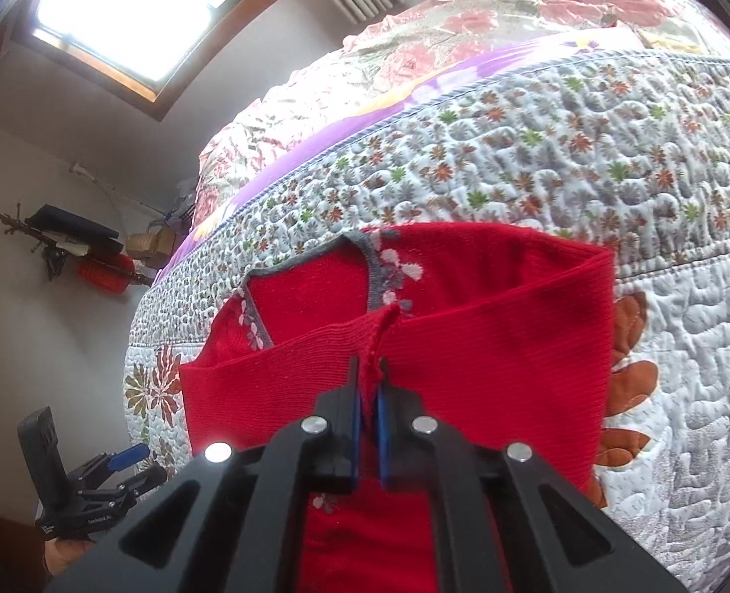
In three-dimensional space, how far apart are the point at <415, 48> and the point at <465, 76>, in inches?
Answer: 27.3in.
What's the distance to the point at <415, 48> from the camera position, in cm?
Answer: 64.4cm.
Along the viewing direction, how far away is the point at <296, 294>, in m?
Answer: 0.281m.
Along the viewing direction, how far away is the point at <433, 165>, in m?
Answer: 0.199m.
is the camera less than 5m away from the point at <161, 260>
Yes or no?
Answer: Yes.
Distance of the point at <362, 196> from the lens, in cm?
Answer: 23.9cm.
